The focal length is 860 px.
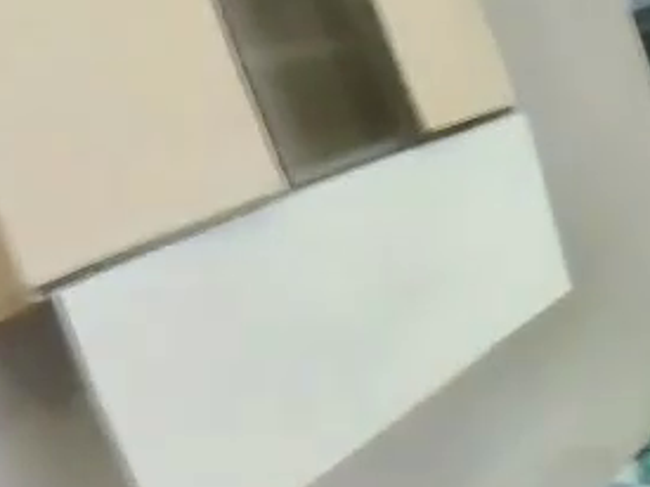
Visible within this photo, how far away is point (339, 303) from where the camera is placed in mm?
408

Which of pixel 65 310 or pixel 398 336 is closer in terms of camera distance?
pixel 65 310

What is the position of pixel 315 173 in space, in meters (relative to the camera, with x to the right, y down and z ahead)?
(-0.007, -0.045, 0.553)

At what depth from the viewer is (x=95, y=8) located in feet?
1.116

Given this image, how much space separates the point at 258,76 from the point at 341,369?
0.725 feet

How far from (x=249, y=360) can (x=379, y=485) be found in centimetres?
21.6

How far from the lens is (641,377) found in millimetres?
798

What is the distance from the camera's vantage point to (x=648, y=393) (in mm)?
807

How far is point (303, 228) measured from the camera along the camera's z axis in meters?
0.401

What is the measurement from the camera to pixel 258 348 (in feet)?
1.218

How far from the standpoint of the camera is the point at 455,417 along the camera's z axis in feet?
1.983

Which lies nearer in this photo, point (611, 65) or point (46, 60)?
point (46, 60)

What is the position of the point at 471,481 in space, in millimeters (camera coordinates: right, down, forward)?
(106, 173, 604)

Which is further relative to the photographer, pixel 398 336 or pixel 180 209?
pixel 398 336

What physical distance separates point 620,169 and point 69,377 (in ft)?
2.046

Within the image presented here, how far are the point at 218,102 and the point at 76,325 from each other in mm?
114

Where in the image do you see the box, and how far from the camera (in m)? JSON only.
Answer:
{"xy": [50, 55], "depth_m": 0.326}

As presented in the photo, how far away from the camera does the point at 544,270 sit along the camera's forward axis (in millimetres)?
534
